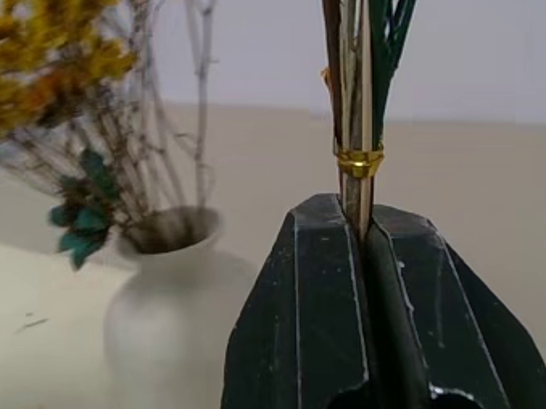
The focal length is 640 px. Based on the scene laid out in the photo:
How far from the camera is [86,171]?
254 millimetres

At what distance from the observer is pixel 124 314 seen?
0.28 m

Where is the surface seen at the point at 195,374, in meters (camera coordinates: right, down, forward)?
(-0.032, 0.070, 0.272)

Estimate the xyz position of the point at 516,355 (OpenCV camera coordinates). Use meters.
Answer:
(0.025, 0.015, 0.064)

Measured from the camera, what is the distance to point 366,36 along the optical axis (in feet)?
0.26

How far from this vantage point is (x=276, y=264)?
0.246ft

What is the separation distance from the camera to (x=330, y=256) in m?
0.07

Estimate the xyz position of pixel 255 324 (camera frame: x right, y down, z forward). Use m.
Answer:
(-0.002, 0.013, 0.068)

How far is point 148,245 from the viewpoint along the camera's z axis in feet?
0.91

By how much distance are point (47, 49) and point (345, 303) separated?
171 millimetres

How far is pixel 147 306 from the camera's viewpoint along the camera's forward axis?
276 millimetres

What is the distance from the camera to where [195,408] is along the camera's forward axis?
27.6 centimetres

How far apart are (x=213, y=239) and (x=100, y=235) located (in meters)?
0.05

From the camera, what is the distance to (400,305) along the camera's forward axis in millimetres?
68

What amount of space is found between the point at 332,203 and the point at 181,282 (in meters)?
0.20

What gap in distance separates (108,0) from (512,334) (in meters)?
0.18

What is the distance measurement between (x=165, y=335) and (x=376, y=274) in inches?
8.14
